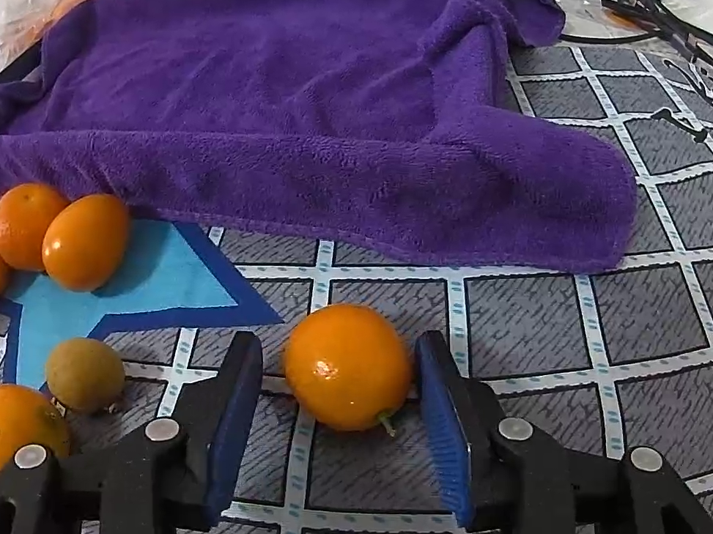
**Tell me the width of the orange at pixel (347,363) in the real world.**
2.9 centimeters

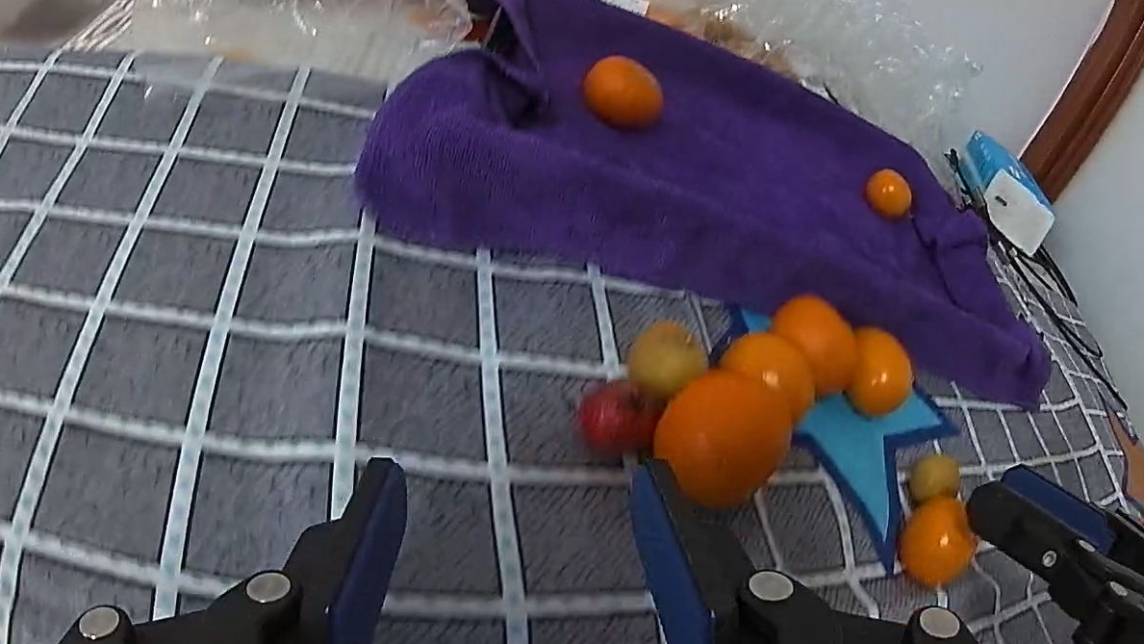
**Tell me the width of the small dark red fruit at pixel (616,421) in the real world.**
2.3 centimeters

